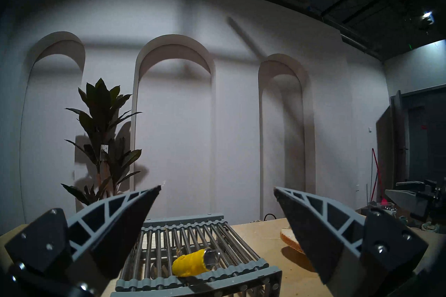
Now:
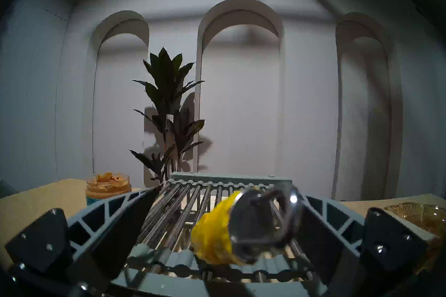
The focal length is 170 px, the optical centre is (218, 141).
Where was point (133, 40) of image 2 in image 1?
[68, 62]
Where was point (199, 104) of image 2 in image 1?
[135, 134]
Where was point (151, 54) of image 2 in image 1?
[87, 84]
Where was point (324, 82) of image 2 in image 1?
[248, 114]
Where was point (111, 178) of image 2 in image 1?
hidden
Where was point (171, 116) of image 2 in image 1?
[106, 146]
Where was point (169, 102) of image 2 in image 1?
[104, 132]
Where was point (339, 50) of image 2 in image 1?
[261, 86]
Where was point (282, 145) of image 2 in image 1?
[216, 170]
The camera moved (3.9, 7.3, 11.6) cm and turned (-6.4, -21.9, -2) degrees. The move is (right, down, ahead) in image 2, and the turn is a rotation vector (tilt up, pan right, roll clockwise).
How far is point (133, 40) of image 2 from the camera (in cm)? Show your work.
Match in image 1: (68, 62)
Lens distortion: too large to triangulate
Depth ~ 175.4 cm
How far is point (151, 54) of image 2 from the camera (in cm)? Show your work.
Match in image 1: (87, 84)
Lens distortion: too large to triangulate
Depth ~ 118.1 cm
